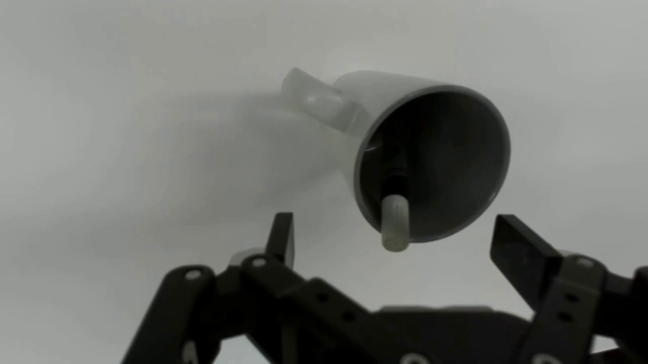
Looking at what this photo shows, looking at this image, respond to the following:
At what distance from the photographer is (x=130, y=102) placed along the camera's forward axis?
258 mm

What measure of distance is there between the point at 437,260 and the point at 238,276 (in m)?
0.304

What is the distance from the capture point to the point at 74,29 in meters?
0.234

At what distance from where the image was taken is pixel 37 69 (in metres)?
0.239

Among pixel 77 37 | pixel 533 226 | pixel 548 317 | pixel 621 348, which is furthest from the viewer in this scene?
pixel 533 226

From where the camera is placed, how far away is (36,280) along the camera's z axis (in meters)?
0.298

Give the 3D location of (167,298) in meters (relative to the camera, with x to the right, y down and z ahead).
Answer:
(-0.041, 0.030, 0.097)

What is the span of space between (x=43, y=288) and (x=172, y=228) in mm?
115

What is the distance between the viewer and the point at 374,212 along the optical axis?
0.193m

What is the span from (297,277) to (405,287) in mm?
303

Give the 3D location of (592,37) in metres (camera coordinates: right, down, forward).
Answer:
(0.222, -0.123, 0.310)

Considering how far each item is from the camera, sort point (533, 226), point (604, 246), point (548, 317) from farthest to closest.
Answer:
point (604, 246), point (533, 226), point (548, 317)

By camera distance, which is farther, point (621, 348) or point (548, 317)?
point (621, 348)

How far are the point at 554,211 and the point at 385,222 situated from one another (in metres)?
0.288

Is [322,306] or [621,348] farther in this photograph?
[621,348]

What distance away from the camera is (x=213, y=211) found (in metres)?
0.305

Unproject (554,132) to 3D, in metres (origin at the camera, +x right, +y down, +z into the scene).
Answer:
(0.210, -0.047, 0.342)

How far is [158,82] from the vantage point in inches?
10.11

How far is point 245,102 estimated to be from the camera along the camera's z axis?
0.274 meters

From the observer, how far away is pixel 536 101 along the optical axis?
0.325 metres

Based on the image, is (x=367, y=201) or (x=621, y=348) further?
(x=367, y=201)

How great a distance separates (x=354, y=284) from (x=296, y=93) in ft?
0.762

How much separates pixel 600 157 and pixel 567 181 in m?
0.038
